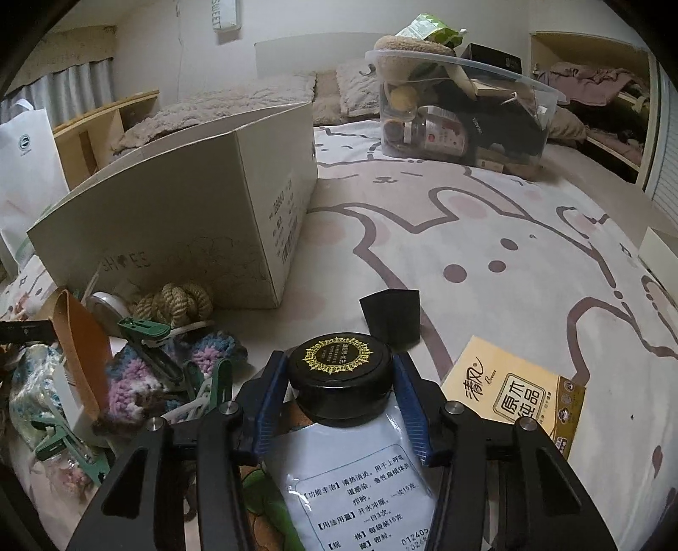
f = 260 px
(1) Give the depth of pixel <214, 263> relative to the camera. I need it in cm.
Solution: 14.5 centimeters
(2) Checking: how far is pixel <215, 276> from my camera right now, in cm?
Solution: 15.2 centimeters
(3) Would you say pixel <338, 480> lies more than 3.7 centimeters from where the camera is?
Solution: yes
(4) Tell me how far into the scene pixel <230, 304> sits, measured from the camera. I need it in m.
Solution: 0.169 meters
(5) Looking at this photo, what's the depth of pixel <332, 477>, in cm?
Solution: 8.2 centimeters
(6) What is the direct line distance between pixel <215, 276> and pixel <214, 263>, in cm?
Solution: 1.0 centimeters
